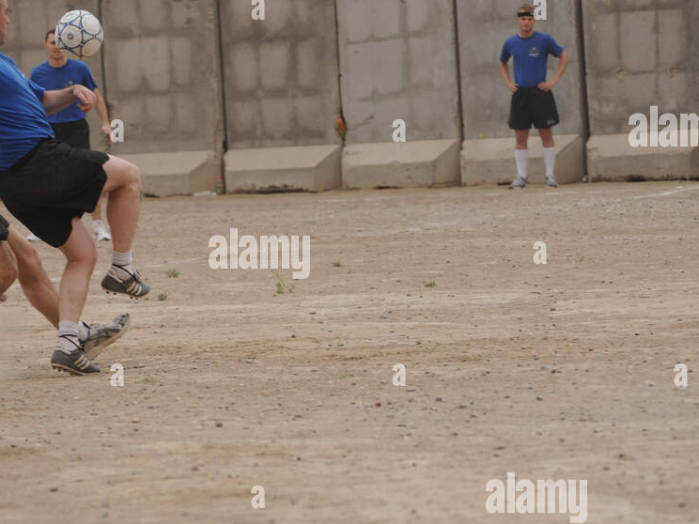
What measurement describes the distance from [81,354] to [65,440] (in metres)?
1.71

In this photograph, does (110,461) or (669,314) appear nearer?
(110,461)

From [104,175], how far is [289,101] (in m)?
13.8

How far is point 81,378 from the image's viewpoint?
25.3 feet

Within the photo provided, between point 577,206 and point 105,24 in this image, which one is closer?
point 577,206

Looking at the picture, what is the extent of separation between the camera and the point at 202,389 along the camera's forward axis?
7181 mm

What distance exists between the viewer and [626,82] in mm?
19733

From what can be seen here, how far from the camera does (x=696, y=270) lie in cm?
1063

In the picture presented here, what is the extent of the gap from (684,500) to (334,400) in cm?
222

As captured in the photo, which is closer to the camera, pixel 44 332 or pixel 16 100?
pixel 16 100

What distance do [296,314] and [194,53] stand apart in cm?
1236

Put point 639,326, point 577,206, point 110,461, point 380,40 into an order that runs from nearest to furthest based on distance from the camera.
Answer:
1. point 110,461
2. point 639,326
3. point 577,206
4. point 380,40

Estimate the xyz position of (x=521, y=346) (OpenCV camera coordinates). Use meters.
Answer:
(0.86, 0.42, 7.95)

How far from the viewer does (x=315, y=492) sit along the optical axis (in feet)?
16.7

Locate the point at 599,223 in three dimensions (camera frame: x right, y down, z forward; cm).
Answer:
(222, -34, 1425)

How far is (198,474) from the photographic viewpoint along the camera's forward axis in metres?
5.42

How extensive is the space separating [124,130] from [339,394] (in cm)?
1545

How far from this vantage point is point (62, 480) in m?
5.45

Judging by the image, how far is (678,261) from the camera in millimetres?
11206

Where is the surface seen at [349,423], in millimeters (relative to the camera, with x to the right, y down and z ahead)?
(2, 635, 6212)

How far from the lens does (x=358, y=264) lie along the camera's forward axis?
1239cm

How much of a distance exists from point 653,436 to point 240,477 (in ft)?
4.91

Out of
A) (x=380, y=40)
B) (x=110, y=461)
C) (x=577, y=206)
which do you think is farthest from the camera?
(x=380, y=40)
